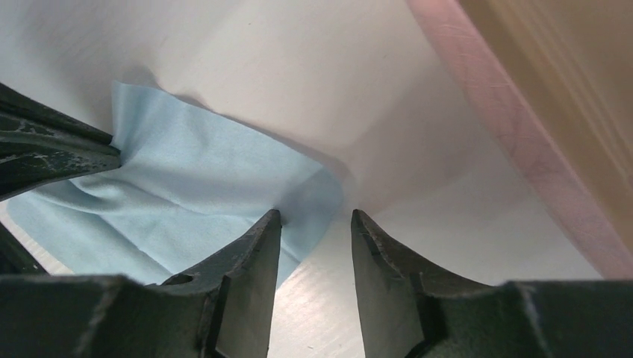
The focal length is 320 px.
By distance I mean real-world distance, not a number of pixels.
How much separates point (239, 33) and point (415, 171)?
0.101 meters

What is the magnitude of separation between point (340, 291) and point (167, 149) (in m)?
0.110

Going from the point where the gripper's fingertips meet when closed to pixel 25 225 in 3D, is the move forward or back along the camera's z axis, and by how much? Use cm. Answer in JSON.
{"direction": "forward", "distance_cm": 1.9}

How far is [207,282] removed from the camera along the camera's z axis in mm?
71

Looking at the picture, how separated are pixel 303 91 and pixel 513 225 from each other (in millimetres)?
115

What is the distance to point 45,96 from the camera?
0.512 feet

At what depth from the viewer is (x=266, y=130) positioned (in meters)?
0.150

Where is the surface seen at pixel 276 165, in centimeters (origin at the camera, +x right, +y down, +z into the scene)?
(-2.0, -0.6, 15.2)

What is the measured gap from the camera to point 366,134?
146mm

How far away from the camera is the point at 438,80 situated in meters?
0.140

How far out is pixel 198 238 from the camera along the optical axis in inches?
6.36

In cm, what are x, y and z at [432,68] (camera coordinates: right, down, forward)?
(4.9, -4.8, 13.9)

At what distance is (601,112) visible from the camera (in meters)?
0.130

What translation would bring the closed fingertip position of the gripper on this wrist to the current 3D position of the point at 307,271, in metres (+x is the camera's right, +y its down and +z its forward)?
(-0.004, 0.029, 0.010)

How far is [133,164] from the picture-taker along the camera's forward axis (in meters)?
0.157

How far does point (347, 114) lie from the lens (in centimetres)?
14.5

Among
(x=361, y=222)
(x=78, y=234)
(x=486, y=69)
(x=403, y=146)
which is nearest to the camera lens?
(x=486, y=69)

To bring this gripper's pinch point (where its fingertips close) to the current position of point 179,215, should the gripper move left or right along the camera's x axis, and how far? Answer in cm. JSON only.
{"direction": "left", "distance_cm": 6.8}

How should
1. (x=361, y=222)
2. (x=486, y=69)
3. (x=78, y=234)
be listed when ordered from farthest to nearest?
1. (x=78, y=234)
2. (x=361, y=222)
3. (x=486, y=69)

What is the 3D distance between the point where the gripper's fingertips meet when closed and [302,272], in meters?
0.032

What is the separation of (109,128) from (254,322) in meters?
0.128

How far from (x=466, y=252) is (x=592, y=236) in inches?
2.31

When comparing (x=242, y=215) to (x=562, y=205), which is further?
(x=242, y=215)

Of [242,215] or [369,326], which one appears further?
[242,215]

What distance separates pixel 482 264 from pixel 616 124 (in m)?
0.080

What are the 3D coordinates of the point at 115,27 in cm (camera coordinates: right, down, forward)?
(-9.5, -7.1, 14.7)
